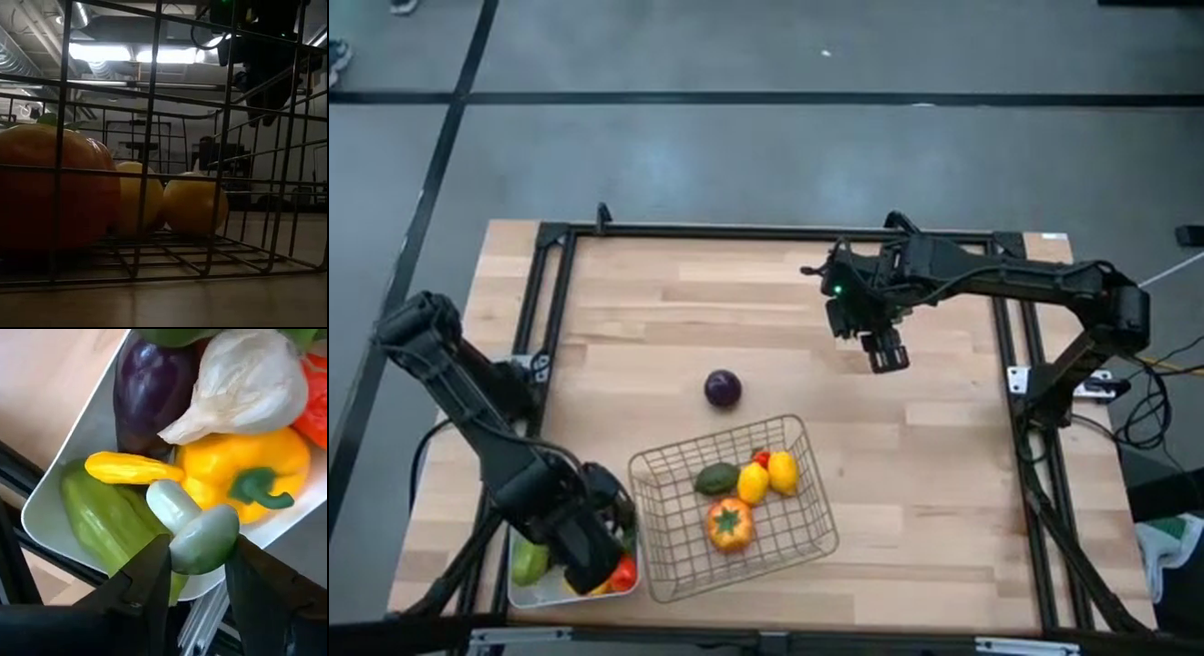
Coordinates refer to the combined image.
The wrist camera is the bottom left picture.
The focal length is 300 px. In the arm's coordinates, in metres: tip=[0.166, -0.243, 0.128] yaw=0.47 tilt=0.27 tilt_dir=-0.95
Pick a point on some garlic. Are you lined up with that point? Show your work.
Garlic: pixel (241, 379)
Going straight down, the gripper lands at: (174, 456)
Error right in the picture ~ 0.022 m
Error up in the picture ~ 0.050 m
Picture right, in the arm's axes = (cos(yaw), sin(yaw)) = (cos(0.47), sin(0.47)) = (0.892, 0.453)
Picture up, in the arm's axes = (-sin(yaw), cos(yaw)) = (-0.453, 0.892)
Move = error right * picture right + error up * picture up = 0.022 * (0.892, 0.453) + 0.050 * (-0.453, 0.892) = (-0.003, 0.055) m
Target = tip + move = (0.166, -0.243) + (-0.003, 0.055) = (0.163, -0.188) m
Distance to move = sqrt((-0.003)**2 + 0.055**2) = 0.055 m
Lined up (within 0.02 m)? 0.055 >= 0.02, so no
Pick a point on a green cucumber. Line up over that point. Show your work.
Green cucumber: pixel (110, 514)
Going straight down, the gripper lands at: (174, 456)
Error right in the picture ~ -0.038 m
Error up in the picture ~ -0.033 m
Picture right, in the arm's axes = (cos(yaw), sin(yaw)) = (cos(0.47), sin(0.47)) = (0.892, 0.453)
Picture up, in the arm's axes = (-sin(yaw), cos(yaw)) = (-0.453, 0.892)
Move = error right * picture right + error up * picture up = -0.038 * (0.892, 0.453) + (-0.033) * (-0.453, 0.892) = (-0.019, -0.047) m
Target = tip + move = (0.166, -0.243) + (-0.019, -0.047) = (0.147, -0.290) m
Distance to move = sqrt((-0.019)**2 + (-0.047)**2) = 0.051 m
Lined up before the move (within 0.02 m)? 0.051 >= 0.02, so no
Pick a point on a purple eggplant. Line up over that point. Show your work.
Purple eggplant: pixel (151, 383)
Going straight down, the gripper lands at: (174, 456)
Error right in the picture ~ -0.012 m
Error up in the picture ~ 0.042 m
Picture right, in the arm's axes = (cos(yaw), sin(yaw)) = (cos(0.47), sin(0.47)) = (0.892, 0.453)
Picture up, in the arm's axes = (-sin(yaw), cos(yaw)) = (-0.453, 0.892)
Move = error right * picture right + error up * picture up = -0.012 * (0.892, 0.453) + 0.042 * (-0.453, 0.892) = (-0.030, 0.032) m
Target = tip + move = (0.166, -0.243) + (-0.030, 0.032) = (0.136, -0.211) m
Distance to move = sqrt((-0.030)**2 + 0.032**2) = 0.044 m
Lined up before the move (within 0.02 m)? 0.044 >= 0.02, so no
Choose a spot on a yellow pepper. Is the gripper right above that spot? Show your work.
Yellow pepper: pixel (250, 465)
Going straight down, the gripper lands at: (174, 456)
Error right in the picture ~ 0.039 m
Error up in the picture ~ 0.002 m
Picture right, in the arm's axes = (cos(yaw), sin(yaw)) = (cos(0.47), sin(0.47)) = (0.892, 0.453)
Picture up, in the arm's axes = (-sin(yaw), cos(yaw)) = (-0.453, 0.892)
Move = error right * picture right + error up * picture up = 0.039 * (0.892, 0.453) + 0.002 * (-0.453, 0.892) = (0.034, 0.019) m
Target = tip + move = (0.166, -0.243) + (0.034, 0.019) = (0.200, -0.224) m
Distance to move = sqrt(0.034**2 + 0.019**2) = 0.039 m
Lined up (within 0.02 m)? 0.039 >= 0.02, so no
